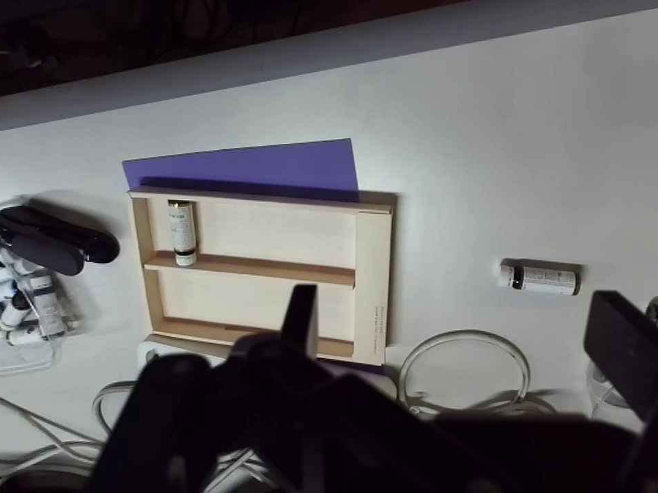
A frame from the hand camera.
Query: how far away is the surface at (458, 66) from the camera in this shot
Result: 44.9 cm.
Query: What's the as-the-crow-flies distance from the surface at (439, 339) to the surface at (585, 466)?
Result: Around 49.6 cm, point to point.
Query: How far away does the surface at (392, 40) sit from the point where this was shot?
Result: Roughly 45.3 cm.
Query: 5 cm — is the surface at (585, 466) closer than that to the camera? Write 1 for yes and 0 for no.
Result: 0
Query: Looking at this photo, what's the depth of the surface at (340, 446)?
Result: The depth is 8.9 cm.
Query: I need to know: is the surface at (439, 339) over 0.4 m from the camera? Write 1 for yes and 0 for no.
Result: 1
